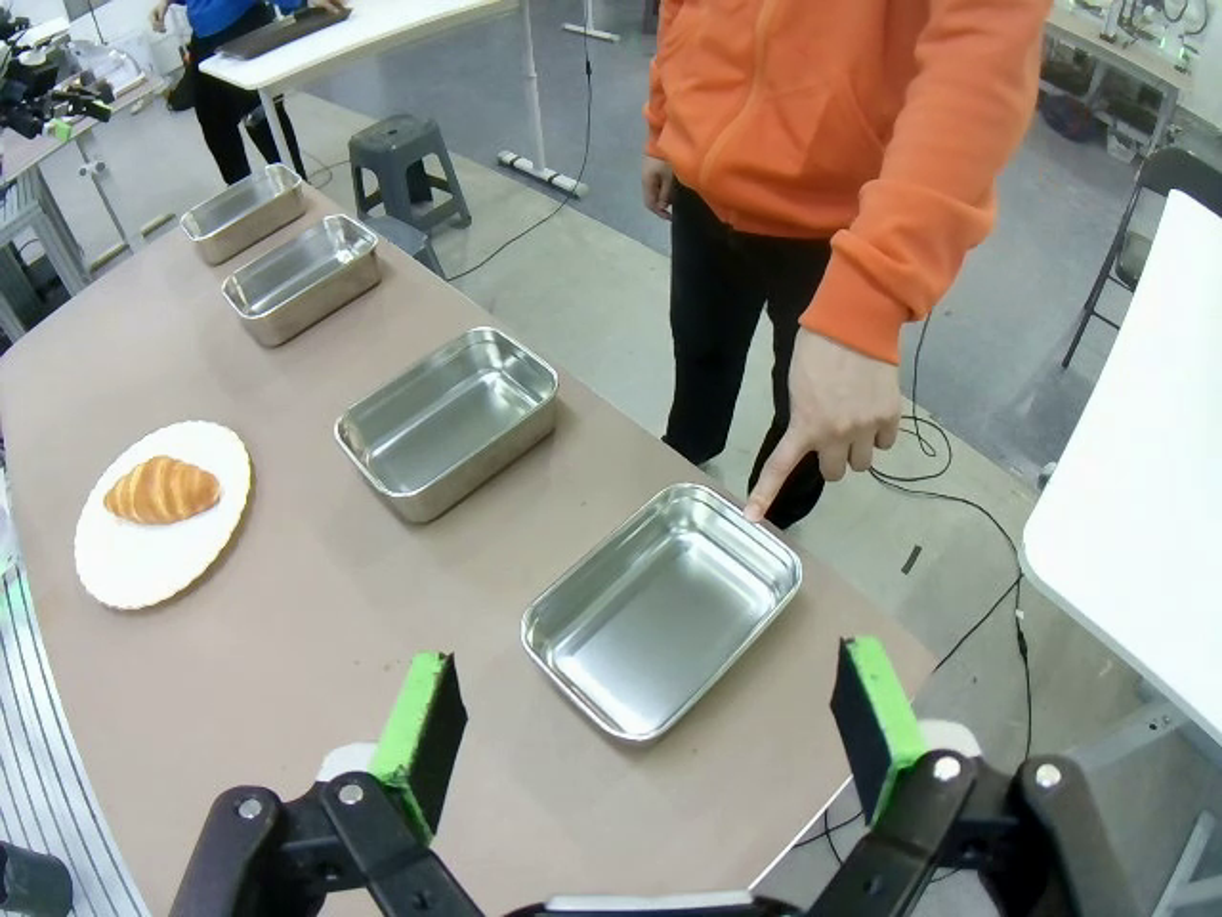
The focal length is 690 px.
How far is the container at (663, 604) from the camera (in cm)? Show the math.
Actual size ~ 13.2 cm
Edges: (600, 544), (726, 670)
Size in the image = sqrt((726 - 600)**2 + (670 - 544)**2) = 178 px
Distance = focal length * actual size / size in the image = 690 * 13.2 / 178 = 51.2 cm
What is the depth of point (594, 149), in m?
2.708
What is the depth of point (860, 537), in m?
1.568
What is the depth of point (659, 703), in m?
0.473
